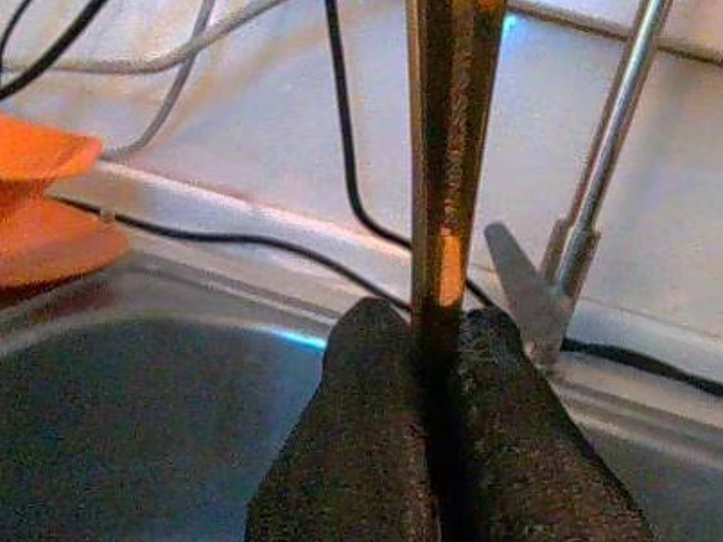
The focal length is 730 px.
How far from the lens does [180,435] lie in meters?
0.393

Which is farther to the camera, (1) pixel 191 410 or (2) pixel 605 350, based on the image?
(2) pixel 605 350

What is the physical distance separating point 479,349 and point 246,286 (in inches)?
14.18

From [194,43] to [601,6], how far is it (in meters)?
0.232

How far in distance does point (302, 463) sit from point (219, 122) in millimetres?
441

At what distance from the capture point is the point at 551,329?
1.256 ft

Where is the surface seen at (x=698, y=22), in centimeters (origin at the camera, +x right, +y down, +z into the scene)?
(18.7, -13.8, 39.8)

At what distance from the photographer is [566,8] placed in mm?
416

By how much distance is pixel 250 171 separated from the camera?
489 millimetres

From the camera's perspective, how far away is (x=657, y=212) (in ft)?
1.473

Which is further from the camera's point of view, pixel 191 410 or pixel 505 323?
pixel 191 410

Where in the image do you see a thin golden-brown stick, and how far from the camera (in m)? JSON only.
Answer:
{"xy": [452, 78], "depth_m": 0.073}

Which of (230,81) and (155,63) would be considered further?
(230,81)

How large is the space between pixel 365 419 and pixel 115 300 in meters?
0.334

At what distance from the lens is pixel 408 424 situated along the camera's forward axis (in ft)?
0.231

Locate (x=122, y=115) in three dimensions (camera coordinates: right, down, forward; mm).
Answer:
(-160, -103, 485)

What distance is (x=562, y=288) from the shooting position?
1.331ft

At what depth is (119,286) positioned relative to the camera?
393mm
